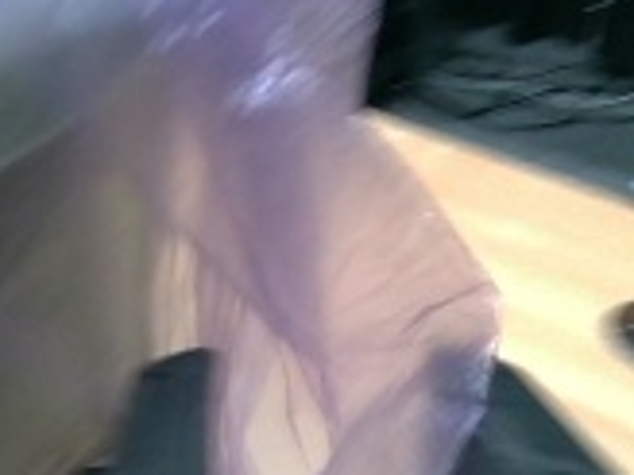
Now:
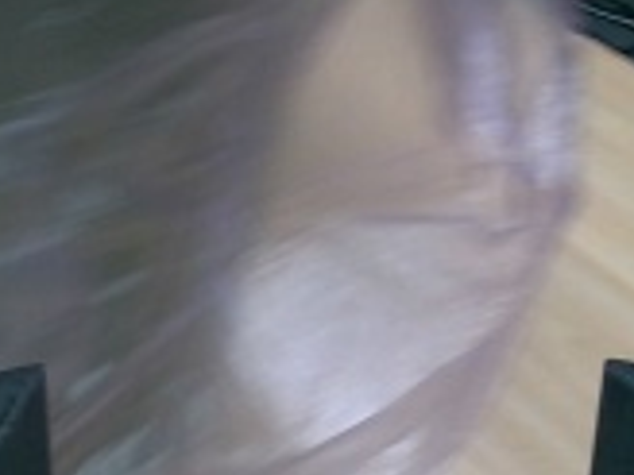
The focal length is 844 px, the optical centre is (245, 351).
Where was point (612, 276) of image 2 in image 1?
[566, 401]
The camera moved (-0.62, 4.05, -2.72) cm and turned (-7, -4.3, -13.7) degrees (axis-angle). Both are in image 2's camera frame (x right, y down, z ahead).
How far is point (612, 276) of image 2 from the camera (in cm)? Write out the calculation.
Match in image 1: (566, 401)
Lens distortion: small
With the camera's turn undone = (566, 401) rotated by (7, 4.3, 13.7) degrees = (629, 383)
Shift in y = 383 − 276 = 107 px
Pixels from centre = 383 − 351 = 32 px
Depth = (focal length × move down − pixels from centre × move ahead) ÷ shift = (844 × 4.05 − 32 × (-2.72)) ÷ 107 = (3418.2 − (-87.04)) ÷ 107 = 3505.24 ÷ 107 = 32.8 cm
